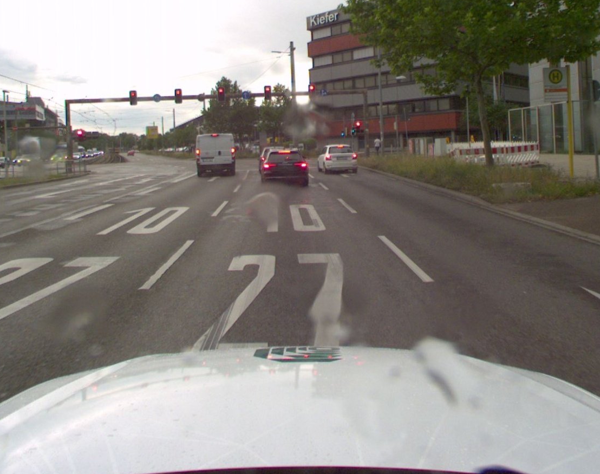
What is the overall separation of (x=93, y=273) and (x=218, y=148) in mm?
21088

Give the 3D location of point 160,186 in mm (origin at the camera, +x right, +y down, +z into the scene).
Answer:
(-5466, -1979, 20341)

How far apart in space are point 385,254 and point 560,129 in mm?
32880

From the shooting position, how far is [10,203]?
14.9 metres

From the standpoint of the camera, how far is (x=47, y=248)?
8229mm

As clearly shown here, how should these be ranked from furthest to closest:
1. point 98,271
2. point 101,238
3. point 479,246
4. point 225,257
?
point 101,238 > point 479,246 > point 225,257 > point 98,271

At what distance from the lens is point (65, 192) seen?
18.6 metres

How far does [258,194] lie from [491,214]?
737 centimetres

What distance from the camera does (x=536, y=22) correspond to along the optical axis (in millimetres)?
16082

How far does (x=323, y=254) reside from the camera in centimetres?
746

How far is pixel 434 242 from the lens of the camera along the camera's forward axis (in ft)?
26.7

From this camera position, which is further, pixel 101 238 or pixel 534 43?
pixel 534 43

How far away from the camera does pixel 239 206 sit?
515 inches

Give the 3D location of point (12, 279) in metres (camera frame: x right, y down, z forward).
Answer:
(-3.40, 0.48, 6.31)

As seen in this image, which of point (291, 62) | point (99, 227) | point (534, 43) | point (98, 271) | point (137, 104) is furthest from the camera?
point (291, 62)

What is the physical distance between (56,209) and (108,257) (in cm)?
691

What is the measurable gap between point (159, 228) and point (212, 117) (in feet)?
204

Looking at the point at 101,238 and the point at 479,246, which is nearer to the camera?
the point at 479,246

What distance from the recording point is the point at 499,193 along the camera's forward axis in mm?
13396

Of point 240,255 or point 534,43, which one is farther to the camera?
point 534,43

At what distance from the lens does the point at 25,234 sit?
374 inches

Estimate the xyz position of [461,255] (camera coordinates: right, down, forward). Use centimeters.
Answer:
(216, 22, 729)

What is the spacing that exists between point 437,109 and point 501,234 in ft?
191
